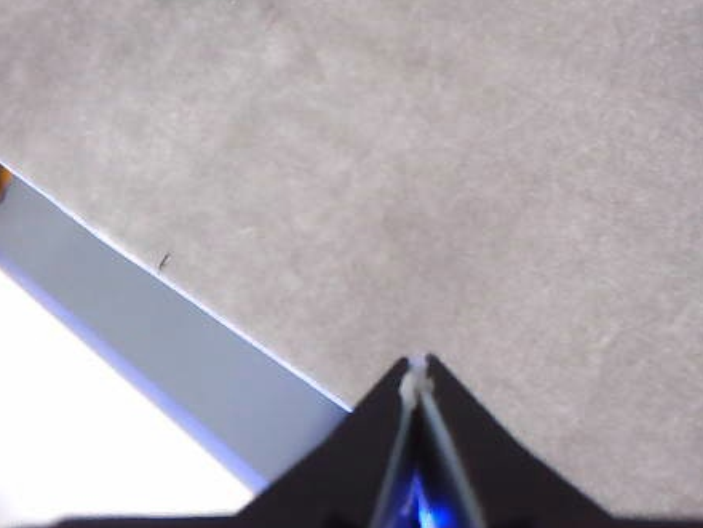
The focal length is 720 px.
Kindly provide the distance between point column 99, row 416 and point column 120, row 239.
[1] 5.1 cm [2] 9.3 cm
2
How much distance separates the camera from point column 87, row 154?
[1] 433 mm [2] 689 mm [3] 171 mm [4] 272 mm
1
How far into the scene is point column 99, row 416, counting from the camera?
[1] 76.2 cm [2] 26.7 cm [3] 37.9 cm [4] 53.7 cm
3
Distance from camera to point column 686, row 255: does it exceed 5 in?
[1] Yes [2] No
1
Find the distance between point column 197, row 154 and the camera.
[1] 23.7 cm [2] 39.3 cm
2
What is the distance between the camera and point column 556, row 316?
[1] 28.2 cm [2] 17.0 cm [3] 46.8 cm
1
